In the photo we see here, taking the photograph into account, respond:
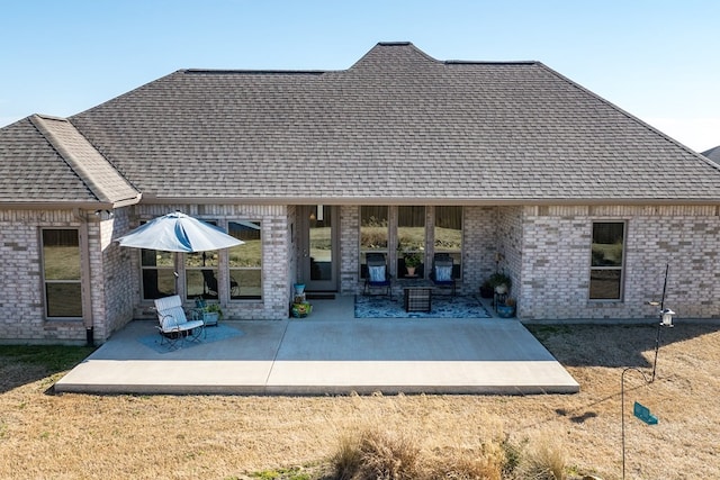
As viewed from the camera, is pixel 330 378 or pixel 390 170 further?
pixel 390 170

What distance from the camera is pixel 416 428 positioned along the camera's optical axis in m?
7.43

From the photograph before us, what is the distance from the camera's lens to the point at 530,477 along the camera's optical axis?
6121 mm

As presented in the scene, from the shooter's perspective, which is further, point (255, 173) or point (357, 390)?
point (255, 173)

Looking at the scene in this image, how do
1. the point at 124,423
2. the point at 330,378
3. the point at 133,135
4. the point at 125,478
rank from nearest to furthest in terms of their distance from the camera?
the point at 125,478 < the point at 124,423 < the point at 330,378 < the point at 133,135

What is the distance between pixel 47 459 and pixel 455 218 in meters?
10.7

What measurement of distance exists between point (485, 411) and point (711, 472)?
2.78 m

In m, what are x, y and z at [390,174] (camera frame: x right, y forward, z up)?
(0.72, 13.17, 1.51)

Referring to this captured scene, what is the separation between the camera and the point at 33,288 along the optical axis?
11047mm

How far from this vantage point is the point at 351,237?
1484 cm

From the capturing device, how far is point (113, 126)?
567 inches

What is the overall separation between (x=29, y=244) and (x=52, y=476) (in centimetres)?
583

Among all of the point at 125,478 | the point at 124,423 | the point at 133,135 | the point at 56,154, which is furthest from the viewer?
the point at 133,135

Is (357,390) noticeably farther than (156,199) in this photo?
No

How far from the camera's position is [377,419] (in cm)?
712

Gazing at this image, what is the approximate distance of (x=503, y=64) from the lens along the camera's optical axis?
17.4 metres

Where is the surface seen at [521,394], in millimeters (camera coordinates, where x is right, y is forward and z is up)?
(2561, 9008, -2445)

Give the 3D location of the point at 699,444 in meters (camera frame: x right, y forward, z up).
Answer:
(4.40, 7.36, -2.65)

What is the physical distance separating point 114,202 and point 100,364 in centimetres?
293

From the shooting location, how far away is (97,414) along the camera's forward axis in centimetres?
821

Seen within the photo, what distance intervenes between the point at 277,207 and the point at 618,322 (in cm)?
801

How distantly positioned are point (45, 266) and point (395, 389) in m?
7.25

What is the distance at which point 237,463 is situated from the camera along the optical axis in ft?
22.4
